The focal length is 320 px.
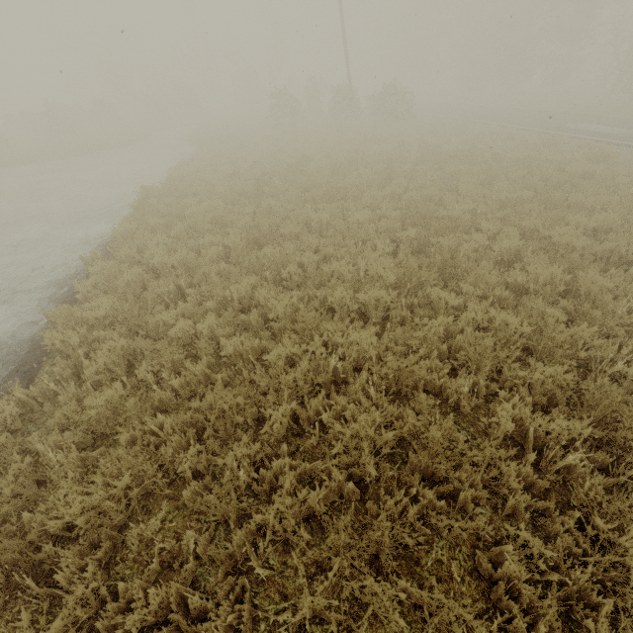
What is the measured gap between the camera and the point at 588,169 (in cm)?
1002

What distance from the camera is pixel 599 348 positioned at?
169 inches

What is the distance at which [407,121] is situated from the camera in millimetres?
23203

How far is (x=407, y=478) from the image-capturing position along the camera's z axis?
10.8ft

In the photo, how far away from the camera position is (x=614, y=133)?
1548 centimetres

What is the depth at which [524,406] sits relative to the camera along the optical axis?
138 inches

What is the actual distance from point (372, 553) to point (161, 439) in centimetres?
252

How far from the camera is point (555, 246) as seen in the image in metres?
6.89

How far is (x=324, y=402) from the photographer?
3943 mm

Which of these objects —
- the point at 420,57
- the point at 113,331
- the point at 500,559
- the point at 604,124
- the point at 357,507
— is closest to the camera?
the point at 500,559

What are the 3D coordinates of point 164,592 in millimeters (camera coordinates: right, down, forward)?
(-1180, 2148, 2459)

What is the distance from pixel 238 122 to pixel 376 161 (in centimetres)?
2118

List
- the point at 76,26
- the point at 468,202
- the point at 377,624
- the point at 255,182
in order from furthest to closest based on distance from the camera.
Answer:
the point at 76,26 > the point at 255,182 > the point at 468,202 > the point at 377,624

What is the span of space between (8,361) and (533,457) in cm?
773

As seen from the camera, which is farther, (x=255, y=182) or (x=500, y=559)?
(x=255, y=182)

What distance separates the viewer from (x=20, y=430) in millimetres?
4113

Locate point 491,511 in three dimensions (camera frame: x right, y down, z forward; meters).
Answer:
(1.69, 1.89, 3.07)

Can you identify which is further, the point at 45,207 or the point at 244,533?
the point at 45,207

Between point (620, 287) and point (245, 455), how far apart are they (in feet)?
20.7

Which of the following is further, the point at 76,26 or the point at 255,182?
the point at 76,26

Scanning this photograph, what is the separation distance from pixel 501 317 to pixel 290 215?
634 cm
